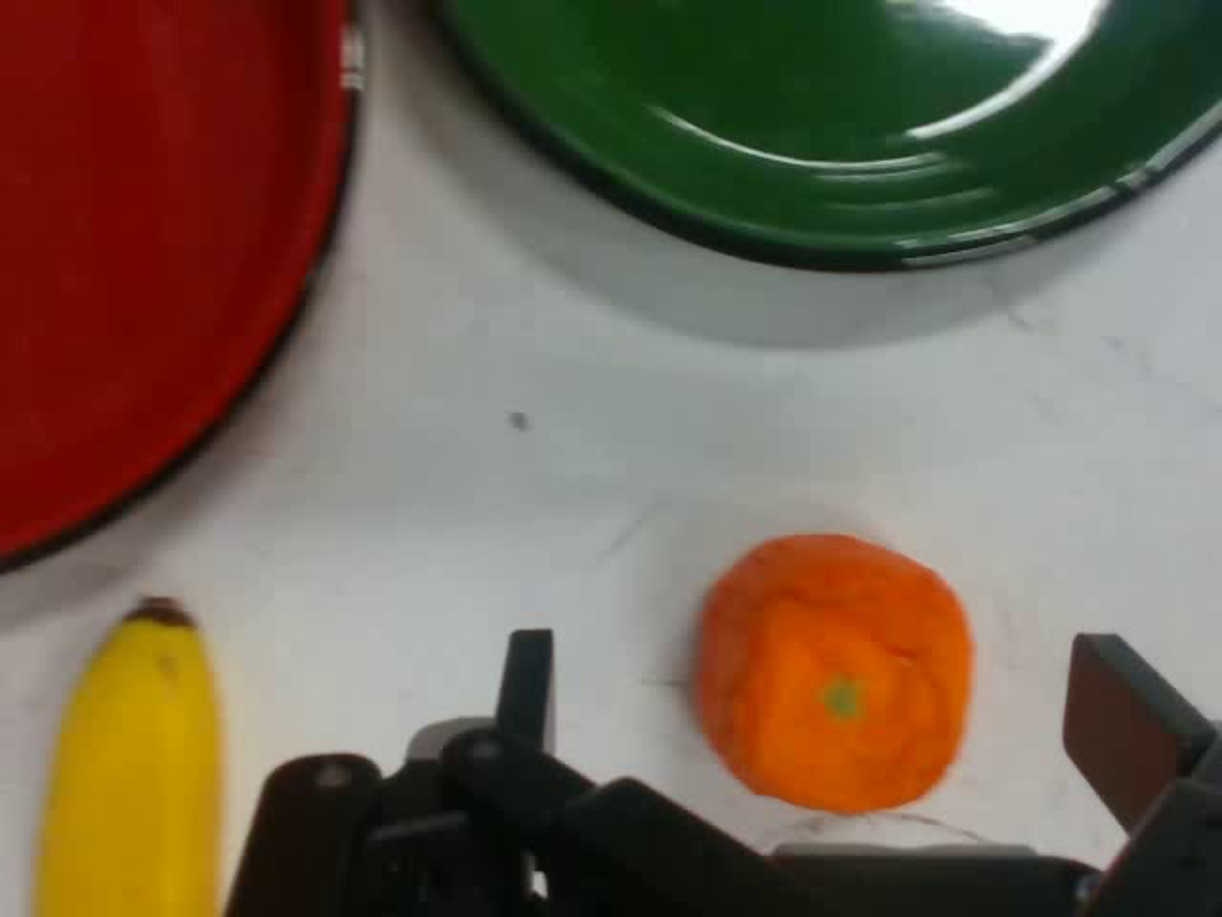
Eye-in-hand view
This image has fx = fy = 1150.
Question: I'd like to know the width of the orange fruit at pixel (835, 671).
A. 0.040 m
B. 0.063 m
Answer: B. 0.063 m

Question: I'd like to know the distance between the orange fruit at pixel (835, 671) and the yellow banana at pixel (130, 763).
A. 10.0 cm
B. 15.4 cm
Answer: B. 15.4 cm

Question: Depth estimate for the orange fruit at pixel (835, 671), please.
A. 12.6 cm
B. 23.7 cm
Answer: B. 23.7 cm

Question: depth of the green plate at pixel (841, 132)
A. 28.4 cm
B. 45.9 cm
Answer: A. 28.4 cm

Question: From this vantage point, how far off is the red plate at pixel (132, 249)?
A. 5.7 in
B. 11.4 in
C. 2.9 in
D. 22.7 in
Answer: B. 11.4 in

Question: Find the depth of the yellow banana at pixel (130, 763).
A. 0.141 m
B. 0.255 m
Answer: B. 0.255 m

